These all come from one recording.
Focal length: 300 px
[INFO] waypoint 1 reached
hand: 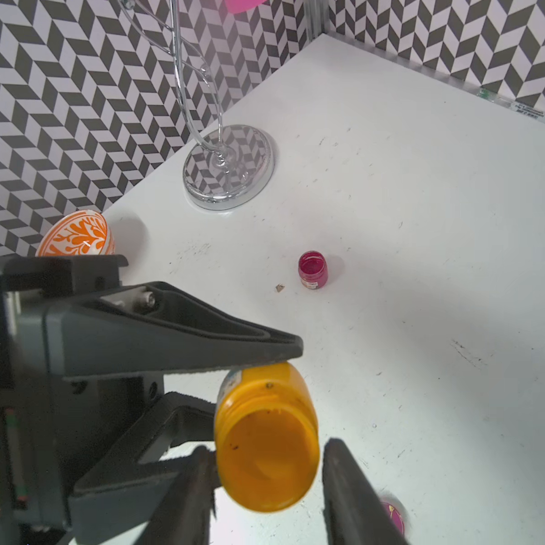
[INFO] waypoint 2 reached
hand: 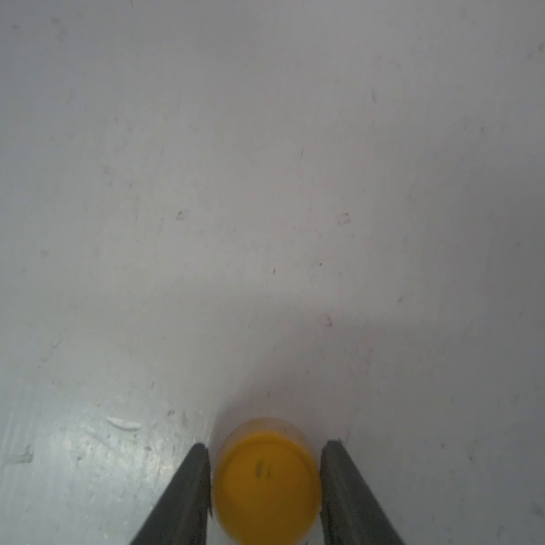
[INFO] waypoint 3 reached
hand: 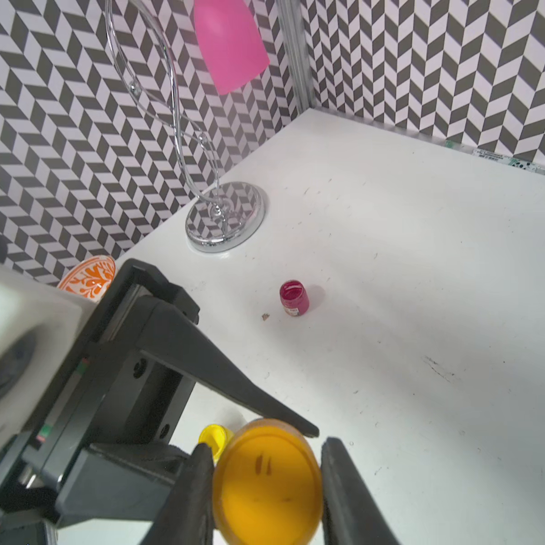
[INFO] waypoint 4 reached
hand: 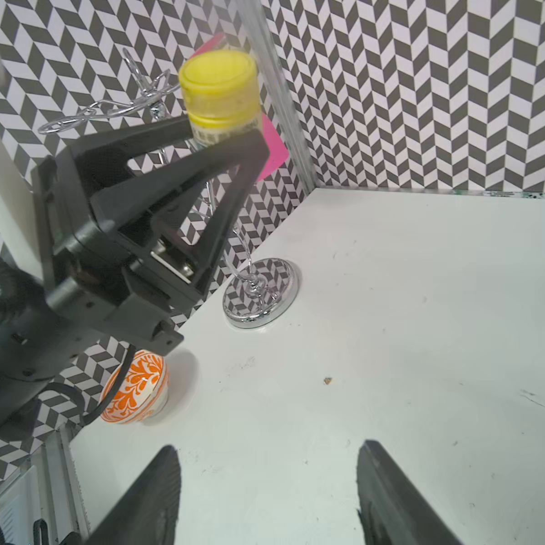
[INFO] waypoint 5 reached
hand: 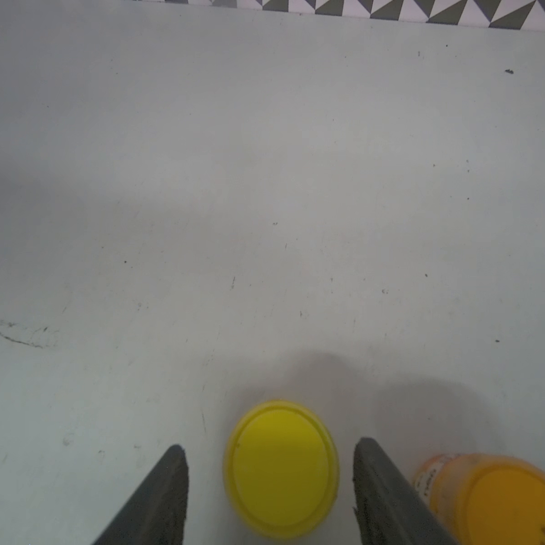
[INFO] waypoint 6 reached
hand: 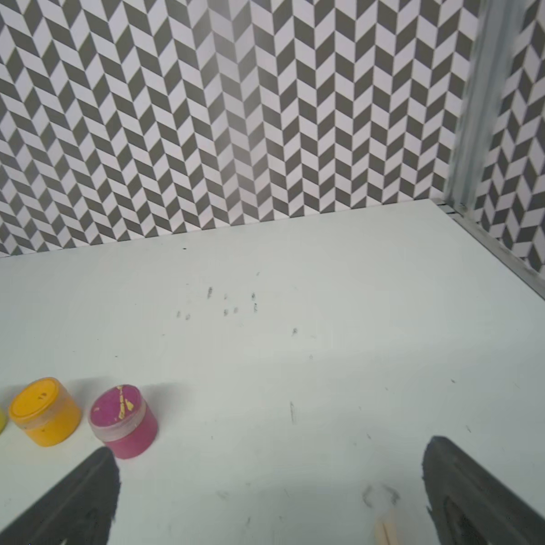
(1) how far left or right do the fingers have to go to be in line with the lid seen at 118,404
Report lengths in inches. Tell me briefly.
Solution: Just about 3.7 in to the left.
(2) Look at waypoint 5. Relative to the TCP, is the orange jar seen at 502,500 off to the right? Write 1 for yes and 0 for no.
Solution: 1
